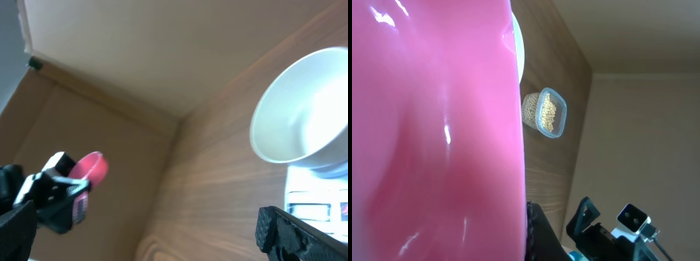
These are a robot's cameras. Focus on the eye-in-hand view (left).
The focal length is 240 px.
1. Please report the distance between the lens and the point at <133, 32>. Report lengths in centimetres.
Its depth is about 74.8 cm.
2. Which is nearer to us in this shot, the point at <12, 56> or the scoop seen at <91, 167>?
Looks like the scoop seen at <91, 167>.
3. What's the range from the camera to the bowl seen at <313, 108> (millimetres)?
About 389 mm.
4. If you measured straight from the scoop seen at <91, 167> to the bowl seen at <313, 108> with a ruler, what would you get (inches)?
It's about 15.1 in.
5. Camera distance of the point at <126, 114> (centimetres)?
Somewhere near 108.6 cm.
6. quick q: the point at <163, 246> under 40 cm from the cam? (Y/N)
N.
